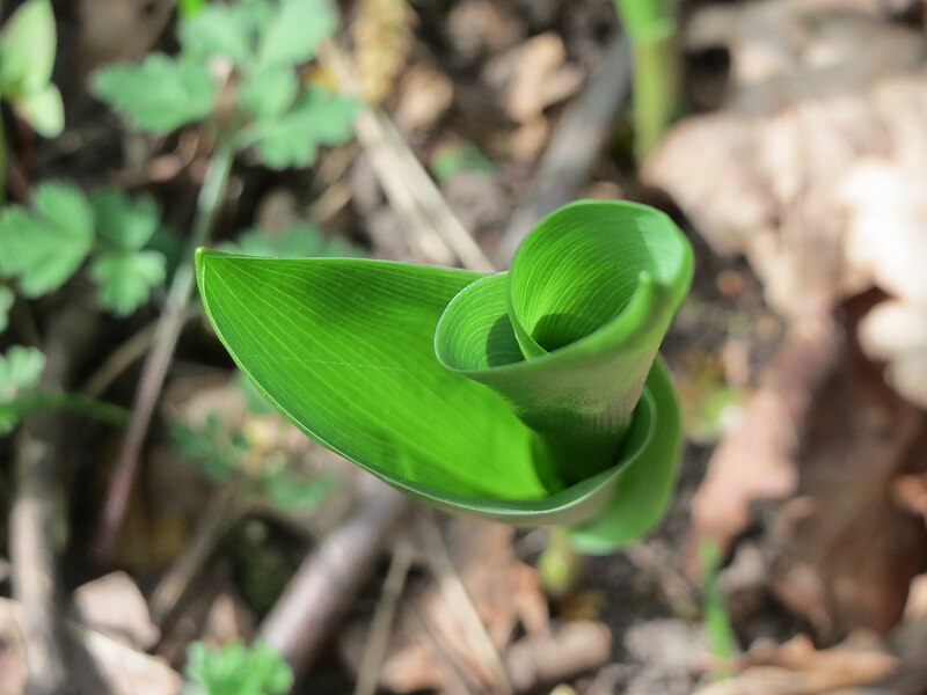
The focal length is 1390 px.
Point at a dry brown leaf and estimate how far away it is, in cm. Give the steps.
Location: (764, 438)
Opposite edges: (692, 575), (826, 317)
Size in the image = √((826 - 692)² + (575 - 317)²) = 291 px
Actual size ≈ 5.3 cm
Depth = focal length · actual size / size in the image = 1390 · 5.3 / 291 = 25.3 cm
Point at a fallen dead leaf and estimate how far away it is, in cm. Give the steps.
Location: (116, 609)
Opposite edges: (82, 585), (157, 641)
Size in the image = √((157 - 82)² + (641 - 585)²) = 94 px
Actual size ≈ 1.6 cm
Depth = focal length · actual size / size in the image = 1390 · 1.6 / 94 = 23.7 cm
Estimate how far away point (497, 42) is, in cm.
31.1
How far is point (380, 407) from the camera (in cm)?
17.4
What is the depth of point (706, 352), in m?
0.273
